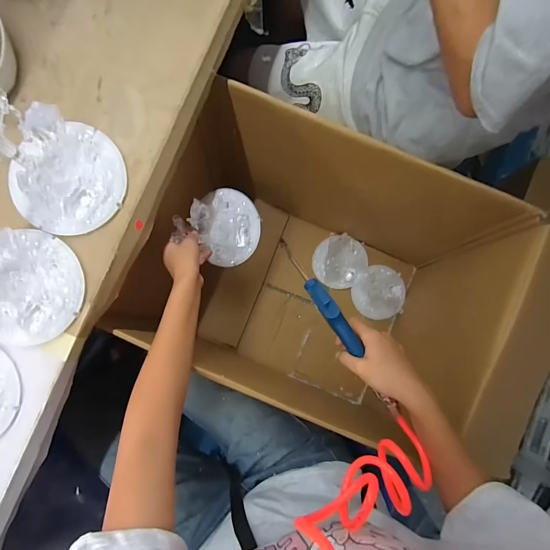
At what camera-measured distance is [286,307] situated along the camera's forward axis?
2.693 ft

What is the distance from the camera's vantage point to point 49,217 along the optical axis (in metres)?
0.385

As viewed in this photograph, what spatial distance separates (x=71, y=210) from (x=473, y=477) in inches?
21.82

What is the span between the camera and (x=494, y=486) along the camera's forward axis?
35.9cm

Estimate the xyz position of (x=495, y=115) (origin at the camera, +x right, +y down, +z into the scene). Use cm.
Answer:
(24.4, -17.3, 41.9)

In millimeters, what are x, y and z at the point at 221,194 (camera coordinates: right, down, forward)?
(-95, -130, 591)

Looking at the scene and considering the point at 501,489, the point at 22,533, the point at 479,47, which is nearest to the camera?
the point at 501,489

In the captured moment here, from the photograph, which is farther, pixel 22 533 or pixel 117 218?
pixel 22 533

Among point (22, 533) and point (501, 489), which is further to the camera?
point (22, 533)

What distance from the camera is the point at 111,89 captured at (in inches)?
16.80

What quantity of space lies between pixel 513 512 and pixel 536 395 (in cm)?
91.6

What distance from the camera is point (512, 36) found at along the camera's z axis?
1.241 ft

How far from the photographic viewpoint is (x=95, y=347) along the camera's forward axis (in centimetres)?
83.9

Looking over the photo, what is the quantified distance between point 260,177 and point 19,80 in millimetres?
435

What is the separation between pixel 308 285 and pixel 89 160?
299 millimetres

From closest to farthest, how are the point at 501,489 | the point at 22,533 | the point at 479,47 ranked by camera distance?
the point at 501,489, the point at 479,47, the point at 22,533

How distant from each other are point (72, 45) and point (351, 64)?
423 millimetres

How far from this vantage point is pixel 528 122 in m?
0.573

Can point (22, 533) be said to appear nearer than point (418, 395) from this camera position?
No

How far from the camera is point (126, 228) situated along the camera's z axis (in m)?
0.403

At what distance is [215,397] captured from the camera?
22.40 inches

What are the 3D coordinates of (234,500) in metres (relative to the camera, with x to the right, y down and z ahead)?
(-0.066, 0.356, 0.490)

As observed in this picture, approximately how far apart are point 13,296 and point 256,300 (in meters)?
0.518
